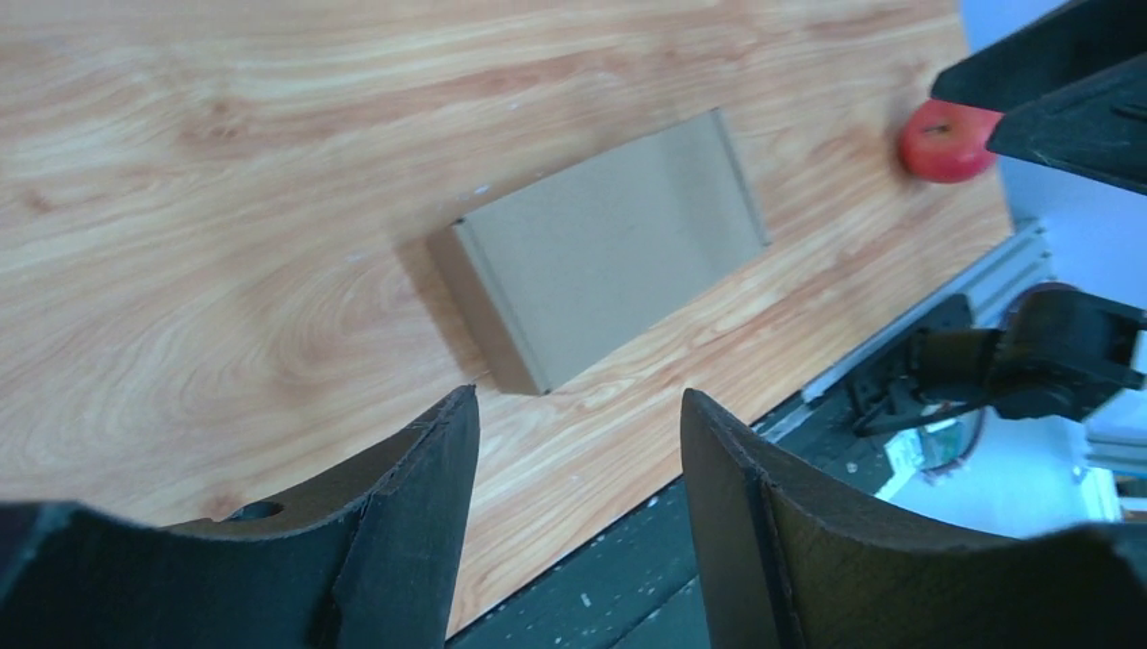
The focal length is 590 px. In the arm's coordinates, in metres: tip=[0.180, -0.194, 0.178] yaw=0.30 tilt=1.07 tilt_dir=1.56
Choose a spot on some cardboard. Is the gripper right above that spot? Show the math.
Cardboard: at (575, 260)
Where the gripper would land: (412, 391)
Offset right in the picture ≈ 0.065 m
Offset up in the picture ≈ 0.066 m
Picture right, in the arm's axes = (cos(yaw), sin(yaw)) = (cos(0.30), sin(0.30)) = (0.955, 0.296)
Picture up, in the arm's axes = (-sin(yaw), cos(yaw)) = (-0.296, 0.955)
Move = offset right * picture right + offset up * picture up = 0.065 * (0.955, 0.296) + 0.066 * (-0.296, 0.955) = (0.043, 0.082) m
Goal = tip + move = (0.180, -0.194) + (0.043, 0.082) = (0.223, -0.112) m
Length of the move = sqrt(0.043^2 + 0.082^2) = 0.093 m
Lined up (within 0.02 m)? 0.093 >= 0.02, so no
